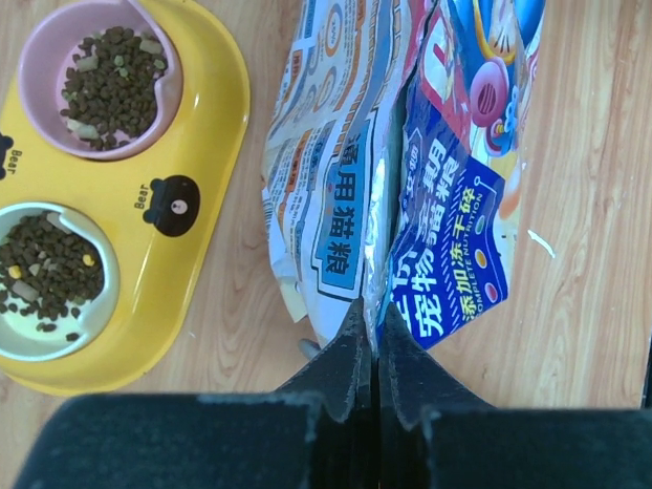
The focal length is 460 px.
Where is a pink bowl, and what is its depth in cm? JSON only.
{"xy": [43, 109], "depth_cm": 37.1}
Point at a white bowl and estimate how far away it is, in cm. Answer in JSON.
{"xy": [18, 343], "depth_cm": 37.3}
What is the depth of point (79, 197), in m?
0.37
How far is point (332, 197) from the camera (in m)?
0.16
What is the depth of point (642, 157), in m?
0.41
